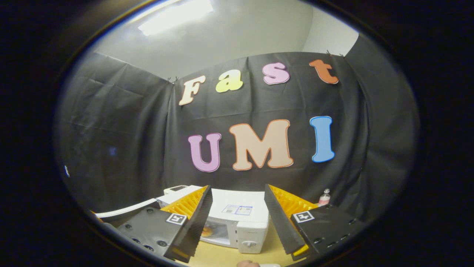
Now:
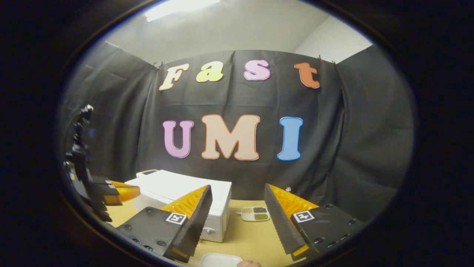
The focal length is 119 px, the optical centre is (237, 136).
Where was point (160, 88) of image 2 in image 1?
[179, 103]
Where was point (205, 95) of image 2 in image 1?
[228, 104]
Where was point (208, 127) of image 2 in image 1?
[237, 138]
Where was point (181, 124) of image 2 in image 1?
[208, 137]
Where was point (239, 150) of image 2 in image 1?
[272, 158]
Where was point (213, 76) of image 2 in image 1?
[233, 84]
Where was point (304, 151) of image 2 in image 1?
[338, 149]
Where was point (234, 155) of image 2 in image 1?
[268, 164]
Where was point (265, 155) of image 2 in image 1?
[299, 159]
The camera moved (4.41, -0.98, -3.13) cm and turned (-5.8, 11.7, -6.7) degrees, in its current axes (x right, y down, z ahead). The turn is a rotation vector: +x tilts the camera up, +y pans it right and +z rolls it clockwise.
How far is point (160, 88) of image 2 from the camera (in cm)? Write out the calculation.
Match in image 1: (179, 103)
Lens distortion: too large to triangulate
Estimated depth ~ 80.8 cm
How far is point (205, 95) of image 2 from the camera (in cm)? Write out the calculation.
Match in image 1: (228, 104)
Lens distortion: too large to triangulate
Estimated depth ~ 76.4 cm
